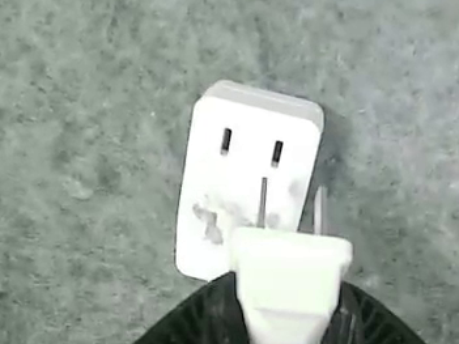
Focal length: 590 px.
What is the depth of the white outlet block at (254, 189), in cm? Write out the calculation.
Physical size ~ 3.0 cm
Endpoints: (184, 173), (303, 200)
Size in pixels = sqrt((303 - 184)**2 + (200 - 173)**2) = 122 px
Depth = focal length * physical size / size in pixels = 590 * 3.0 / 122 = 14.5 cm
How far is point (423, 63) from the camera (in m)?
0.150
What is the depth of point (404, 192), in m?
0.165
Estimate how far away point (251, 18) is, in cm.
14.7
